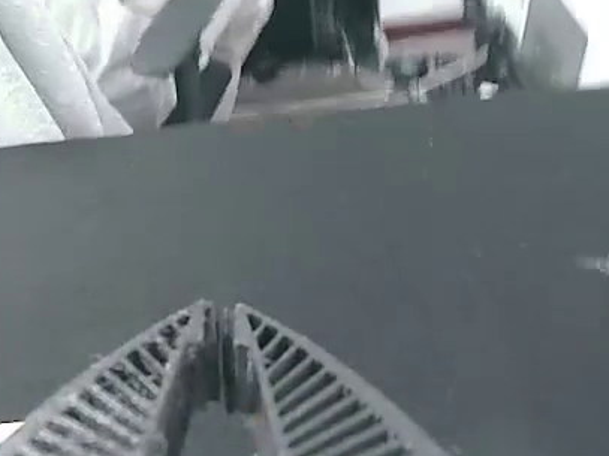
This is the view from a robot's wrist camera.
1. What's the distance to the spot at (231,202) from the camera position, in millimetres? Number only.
474
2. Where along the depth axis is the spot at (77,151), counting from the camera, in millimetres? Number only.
533
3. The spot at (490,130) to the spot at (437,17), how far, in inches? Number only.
59.8
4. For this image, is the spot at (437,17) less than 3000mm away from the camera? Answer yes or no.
yes
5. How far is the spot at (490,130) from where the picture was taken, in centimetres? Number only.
48.7
